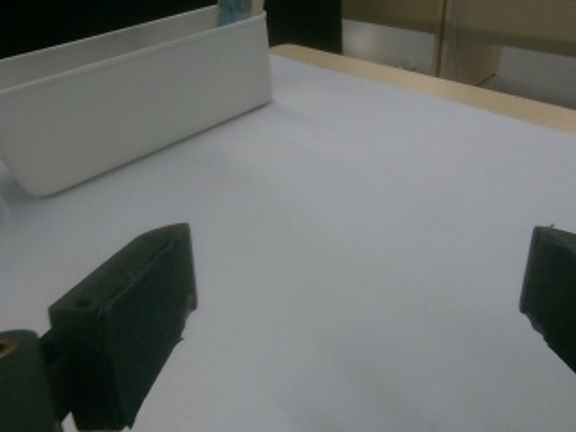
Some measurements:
### What is the depth value of point x=103, y=65, in millimetres? Answer in JSON.
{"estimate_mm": 334}

### More than 200mm between the camera and point x=477, y=150? Answer in JSON.
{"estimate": true}

### Distance of point x=477, y=150 relative to point x=346, y=378, in millimetres? Answer in JSON.
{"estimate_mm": 239}

### What depth does the camera see point x=549, y=317 at, in millimetres? Answer in JSON.
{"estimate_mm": 80}

